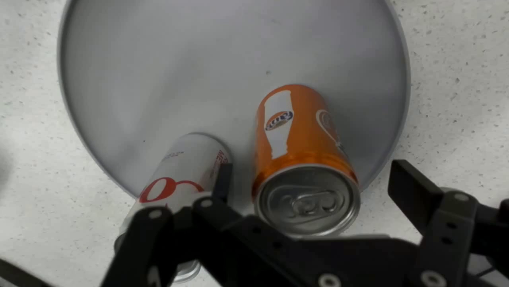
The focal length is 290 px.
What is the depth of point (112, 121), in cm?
25.1
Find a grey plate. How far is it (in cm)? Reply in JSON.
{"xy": [172, 65], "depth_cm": 22.3}
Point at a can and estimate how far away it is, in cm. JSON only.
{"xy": [306, 193], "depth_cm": 15.2}
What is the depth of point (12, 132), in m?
0.27
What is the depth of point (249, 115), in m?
0.24
